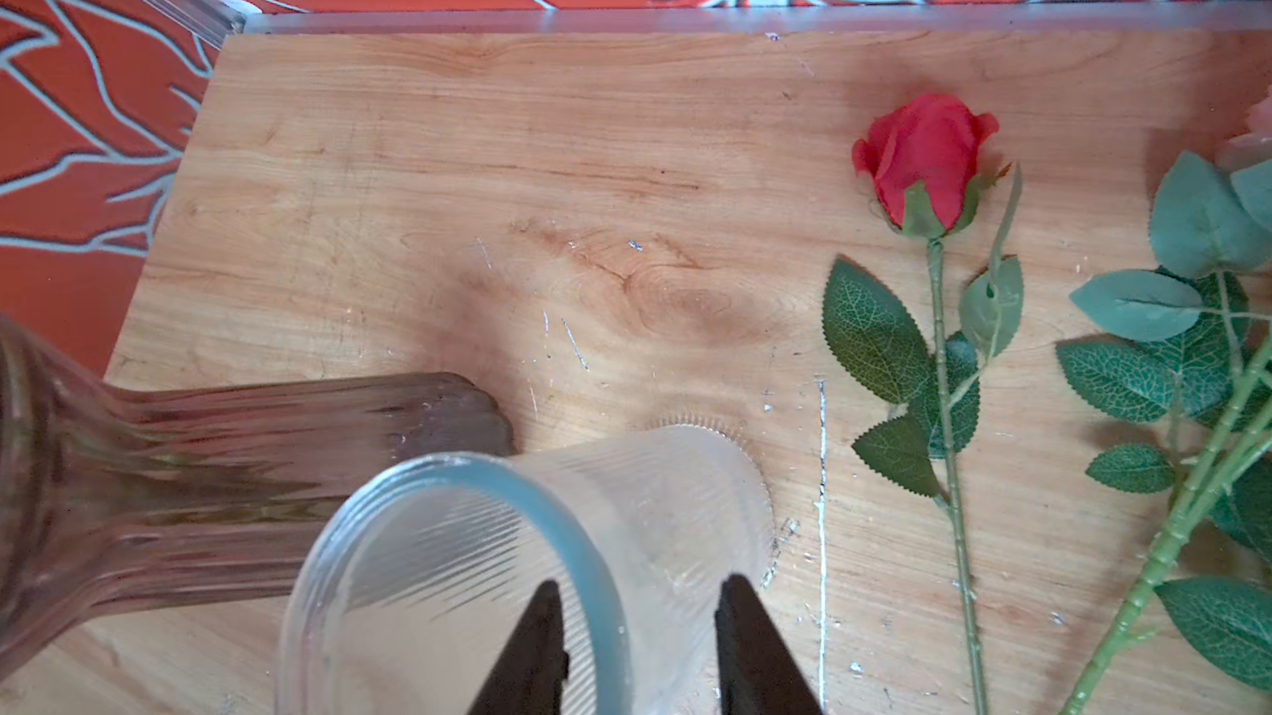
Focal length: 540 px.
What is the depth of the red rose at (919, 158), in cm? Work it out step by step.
Physical size ≈ 4.9 cm
Edges: (866, 136), (969, 180)
Size in pixels = √((969 − 866)² + (180 − 136)²) = 112 px
Depth = focal length × physical size ÷ size in pixels = 540 × 4.9 ÷ 112 = 23.6 cm
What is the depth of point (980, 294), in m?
0.25
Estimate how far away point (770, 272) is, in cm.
28.9
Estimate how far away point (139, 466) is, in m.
0.15
